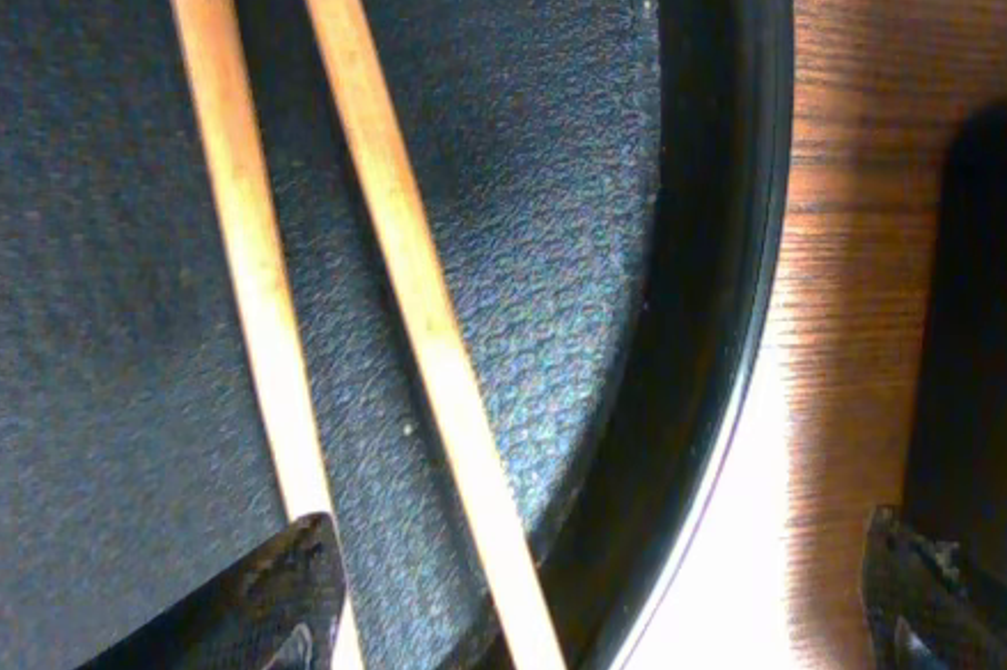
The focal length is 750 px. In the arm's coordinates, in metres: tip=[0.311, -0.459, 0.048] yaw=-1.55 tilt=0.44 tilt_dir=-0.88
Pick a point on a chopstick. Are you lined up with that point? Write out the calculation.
Chopstick: pixel (200, 30)
Going straight down, the gripper lands at: (512, 418)
Gap right in the image ~ -0.047 m
Gap up in the image ~ 0.068 m
Image right, in the arm's axes = (cos(yaw), sin(yaw)) = (cos(-1.55), sin(-1.55)) = (0.021, -1.000)
Image up, in the arm's axes = (-sin(yaw), cos(yaw)) = (1.000, 0.021)
Move = gap right * image right + gap up * image up = -0.047 * (0.021, -1.000) + 0.068 * (1.000, 0.021) = (0.067, 0.048) m
Goal = tip + move = (0.311, -0.459) + (0.067, 0.048) = (0.378, -0.411) m
Distance to move = sqrt(0.067**2 + 0.048**2) = 0.082 m
Lined up (within 0.02 m)? 0.082 >= 0.02, so no
